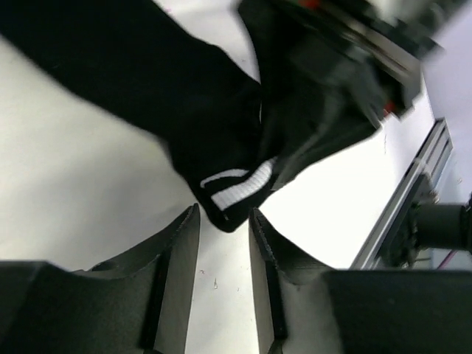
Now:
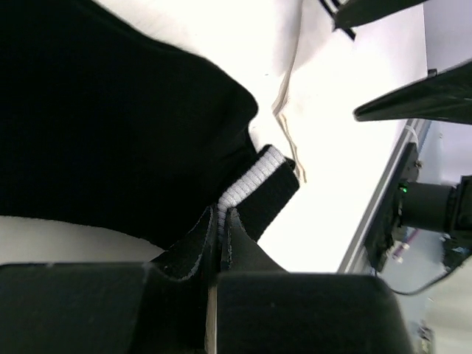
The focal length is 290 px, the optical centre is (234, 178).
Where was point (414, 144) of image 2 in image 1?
[424, 175]
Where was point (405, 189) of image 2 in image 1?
[418, 208]
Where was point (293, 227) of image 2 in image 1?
[300, 199]
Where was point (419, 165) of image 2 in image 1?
[434, 195]
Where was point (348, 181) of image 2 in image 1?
[355, 182]
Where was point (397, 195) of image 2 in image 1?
[410, 213]
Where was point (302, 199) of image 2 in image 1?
[308, 177]
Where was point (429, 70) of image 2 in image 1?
[436, 119]
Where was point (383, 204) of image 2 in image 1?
[396, 220]
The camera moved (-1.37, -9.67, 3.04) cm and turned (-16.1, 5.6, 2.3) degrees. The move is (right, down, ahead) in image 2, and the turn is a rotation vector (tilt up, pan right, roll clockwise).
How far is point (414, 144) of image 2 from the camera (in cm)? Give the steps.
In image 1: (424, 175)
Lens distortion: small
With the camera's turn undone = (424, 175) rotated by (16.1, -5.6, -2.3) degrees = (391, 86)
Parallax in y = 86 - 144 = -58 px
Pixels from centre = 86 - 178 = -92 px
Depth = (focal length × move down - pixels from centre × move ahead) / parallax = (290 × (-9.67) - (-92) × 3.04) / (-58) = (-2804.3 - (-279.68)) / (-58) = -2524.62 / (-58) = 43.5 cm
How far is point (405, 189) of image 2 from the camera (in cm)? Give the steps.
In image 1: (418, 208)
Lens distortion: small
With the camera's turn undone = (418, 208) rotated by (16.1, -5.6, -2.3) degrees = (382, 120)
Parallax in y = 120 - 189 = -69 px
Pixels from centre = 120 - 178 = -58 px
Depth = (focal length × move down - pixels from centre × move ahead) / parallax = (290 × (-9.67) - (-58) × 3.04) / (-69) = (-2804.3 - (-176.32)) / (-69) = -2627.98 / (-69) = 38.1 cm
